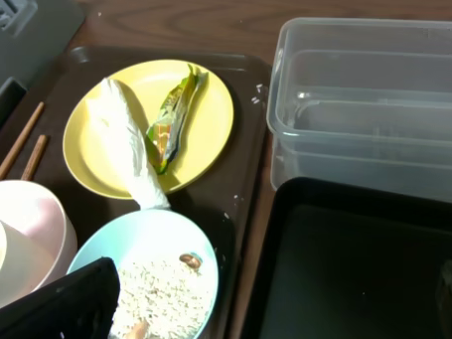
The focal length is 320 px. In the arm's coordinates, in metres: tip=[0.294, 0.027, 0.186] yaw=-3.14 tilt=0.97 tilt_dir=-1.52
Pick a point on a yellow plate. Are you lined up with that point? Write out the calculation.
Yellow plate: pixel (149, 78)
Spot straight below the gripper: (290, 335)
Gap right in the picture ≈ -0.168 m
Gap up in the picture ≈ 0.278 m
Picture right, in the arm's axes = (cos(yaw), sin(yaw)) = (cos(-3.14), sin(-3.14)) = (-1.000, -0.002)
Picture up, in the arm's axes = (-sin(yaw), cos(yaw)) = (0.002, -1.000)
Move = gap right × picture right + gap up × picture up = -0.168 × (-1.000, -0.002) + 0.278 × (0.002, -1.000) = (0.169, -0.278) m
Target = tip + move = (0.294, 0.027) + (0.169, -0.278) = (0.463, -0.251) m
Length of the move = √(0.169² + (-0.278)²) = 0.325 m
Lined up (within 0.02 m)? 0.325 ≥ 0.02, so no
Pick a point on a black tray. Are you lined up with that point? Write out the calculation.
Black tray: pixel (361, 245)
Spot straight below the gripper: (290, 335)
Gap right in the picture ≈ 0.065 m
Gap up in the picture ≈ 0.073 m
Picture right, in the arm's axes = (cos(yaw), sin(yaw)) = (cos(-3.14), sin(-3.14)) = (-1.000, -0.002)
Picture up, in the arm's axes = (-sin(yaw), cos(yaw)) = (0.002, -1.000)
Move = gap right × picture right + gap up × picture up = 0.065 × (-1.000, -0.002) + 0.073 × (0.002, -1.000) = (-0.065, -0.073) m
Target = tip + move = (0.294, 0.027) + (-0.065, -0.073) = (0.229, -0.046) m
Length of the move = √((-0.065)² + (-0.073)²) = 0.098 m
Lined up (within 0.02 m)? 0.098 ≥ 0.02, so no
